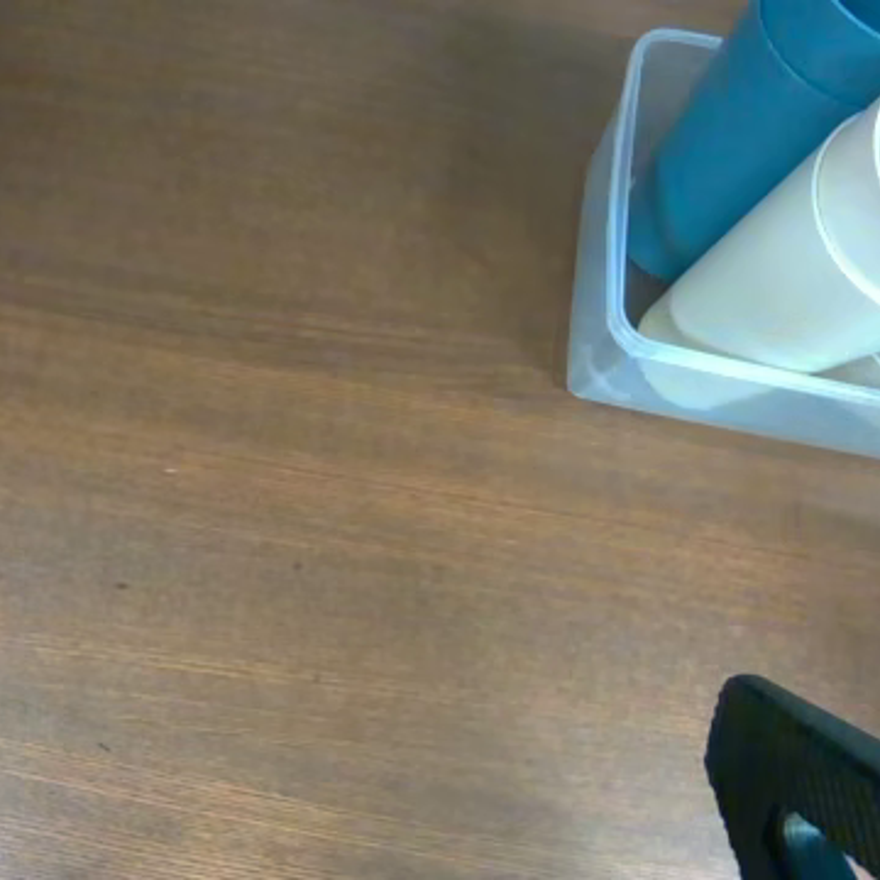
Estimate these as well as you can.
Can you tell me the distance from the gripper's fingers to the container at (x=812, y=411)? 38.5 cm.
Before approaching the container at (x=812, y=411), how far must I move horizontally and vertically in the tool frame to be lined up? 23.7 cm right and 8.8 cm down.
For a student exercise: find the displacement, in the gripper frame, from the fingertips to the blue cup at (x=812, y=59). 18.2 cm right, 7.1 cm up and 26.5 cm forward.
